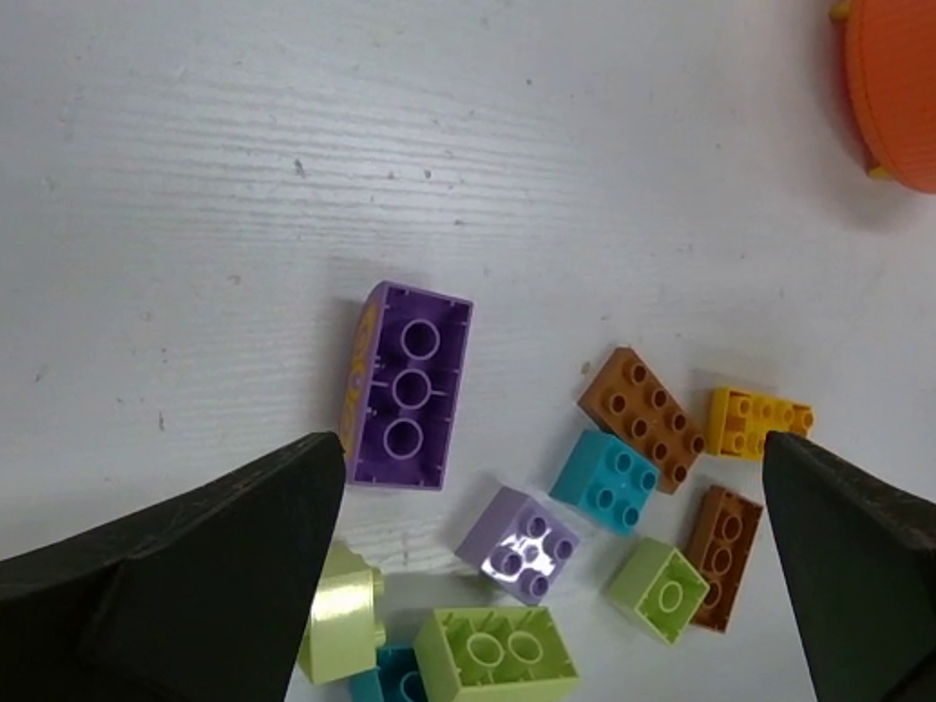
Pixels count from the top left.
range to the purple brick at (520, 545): 25.6 cm.
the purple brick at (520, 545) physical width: 3.5 cm.
